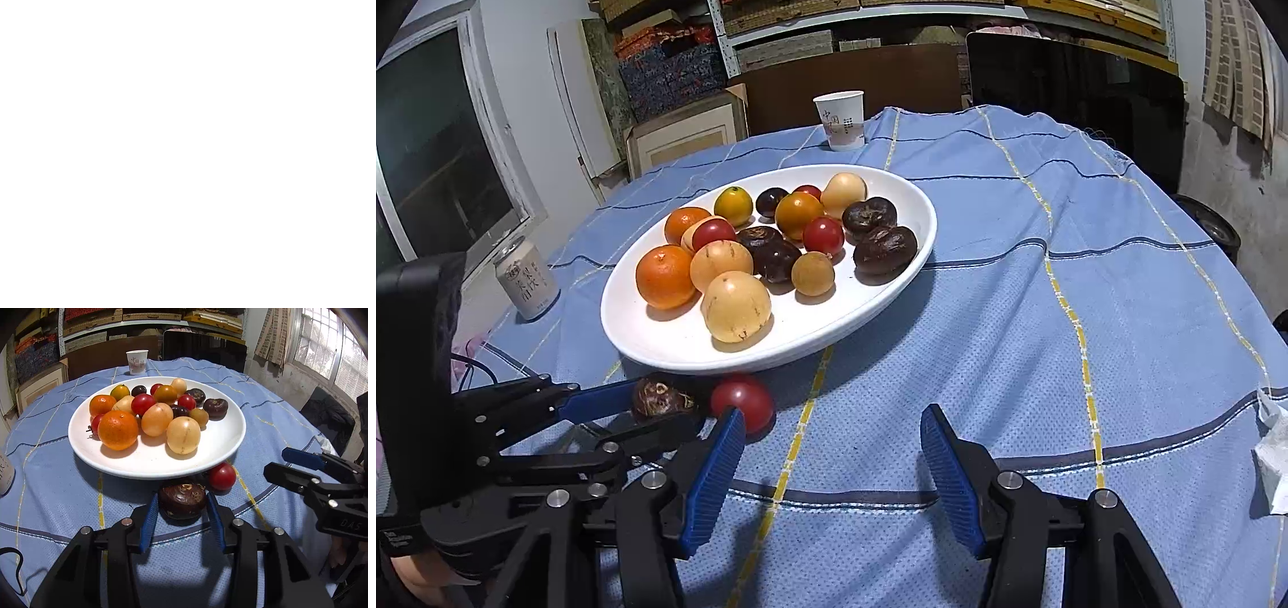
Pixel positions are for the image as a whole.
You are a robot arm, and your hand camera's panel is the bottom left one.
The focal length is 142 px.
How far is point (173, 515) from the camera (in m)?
0.111
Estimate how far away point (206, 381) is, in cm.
37.8
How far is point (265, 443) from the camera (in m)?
0.199
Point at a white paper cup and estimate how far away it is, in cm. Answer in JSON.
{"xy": [137, 362], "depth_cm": 35.0}
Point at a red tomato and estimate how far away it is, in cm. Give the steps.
Pixel: (222, 476)
Endpoints: (209, 485), (235, 471)
Size in the image = √((235 − 209)² + (485 − 471)²) = 30 px
Real size ≈ 2.9 cm
Distance = focal length × real size / size in the image = 142 × 2.9 / 30 = 13.7 cm
